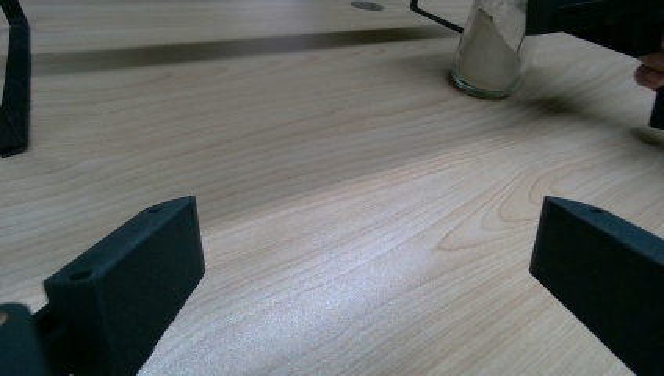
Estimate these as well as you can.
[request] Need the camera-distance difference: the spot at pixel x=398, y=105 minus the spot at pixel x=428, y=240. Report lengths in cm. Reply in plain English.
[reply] 10.0 cm.
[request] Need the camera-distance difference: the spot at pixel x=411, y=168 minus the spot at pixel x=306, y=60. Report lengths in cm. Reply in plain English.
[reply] -10.1 cm.
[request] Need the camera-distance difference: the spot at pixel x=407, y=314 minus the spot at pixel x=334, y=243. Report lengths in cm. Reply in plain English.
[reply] -2.1 cm.
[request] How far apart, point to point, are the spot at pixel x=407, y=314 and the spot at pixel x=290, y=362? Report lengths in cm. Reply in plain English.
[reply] I'd say 4.5 cm.
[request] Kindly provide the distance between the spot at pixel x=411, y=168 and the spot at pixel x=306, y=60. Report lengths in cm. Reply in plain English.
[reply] Around 15.7 cm.
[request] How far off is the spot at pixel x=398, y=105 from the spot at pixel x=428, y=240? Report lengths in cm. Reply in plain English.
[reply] 13.1 cm or so.
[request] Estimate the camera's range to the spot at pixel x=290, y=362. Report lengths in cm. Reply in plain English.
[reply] Around 10.5 cm.
